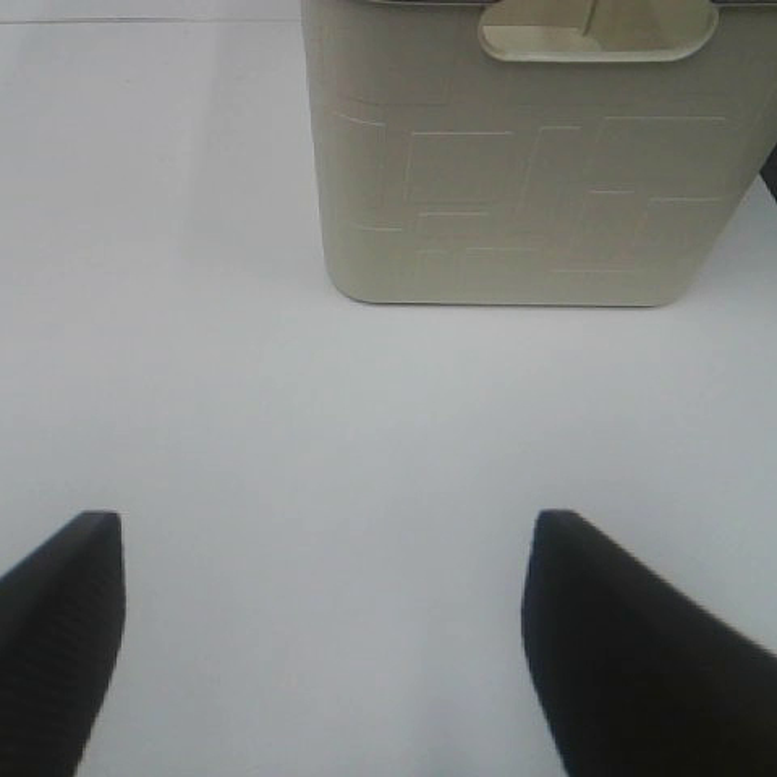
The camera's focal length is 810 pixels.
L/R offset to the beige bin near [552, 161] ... 11 centimeters to the right.
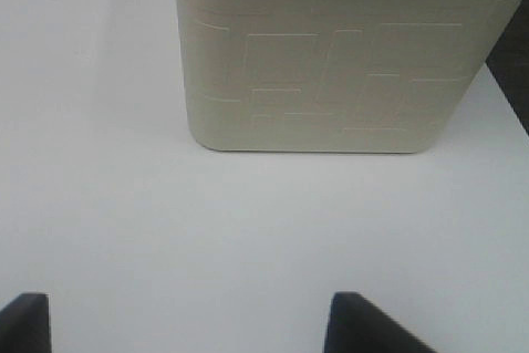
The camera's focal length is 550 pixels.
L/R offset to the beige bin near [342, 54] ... 11 centimeters to the right.
